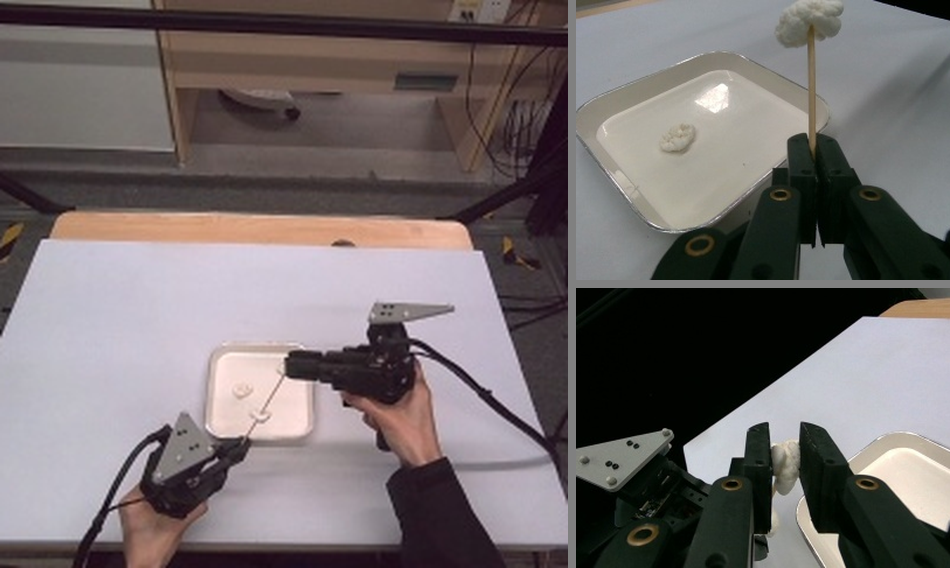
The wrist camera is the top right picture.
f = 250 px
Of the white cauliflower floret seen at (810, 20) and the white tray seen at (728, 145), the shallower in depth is the white cauliflower floret.
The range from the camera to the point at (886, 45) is 31.0 centimetres.
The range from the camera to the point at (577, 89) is 24.9 centimetres.
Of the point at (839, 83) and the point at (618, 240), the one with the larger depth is the point at (839, 83).
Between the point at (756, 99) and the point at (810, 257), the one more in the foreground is the point at (810, 257).
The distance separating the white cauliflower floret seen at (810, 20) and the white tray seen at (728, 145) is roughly 11.4 centimetres.
